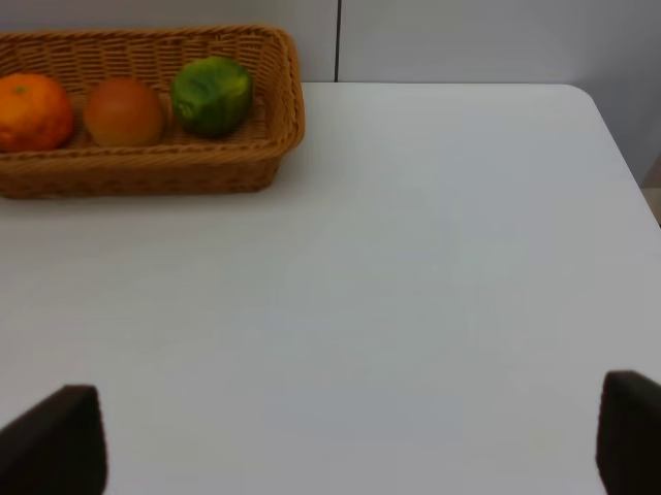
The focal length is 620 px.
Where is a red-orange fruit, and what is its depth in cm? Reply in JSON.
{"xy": [125, 112], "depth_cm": 50.7}
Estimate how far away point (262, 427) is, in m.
0.392
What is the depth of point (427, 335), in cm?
44.1
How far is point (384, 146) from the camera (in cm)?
58.2
